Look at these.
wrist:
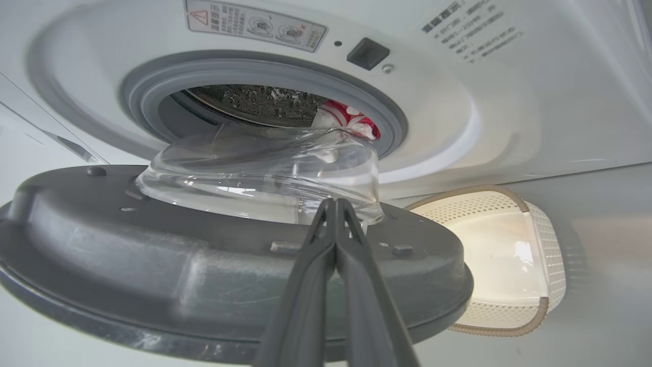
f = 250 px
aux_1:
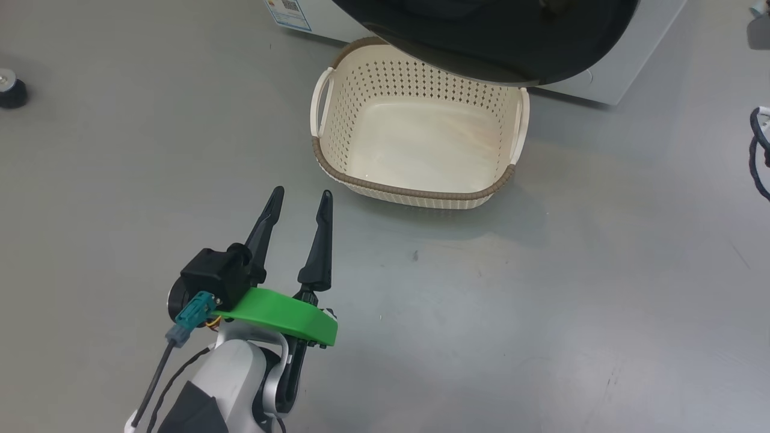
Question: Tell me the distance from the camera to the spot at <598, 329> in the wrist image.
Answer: 32.9 cm

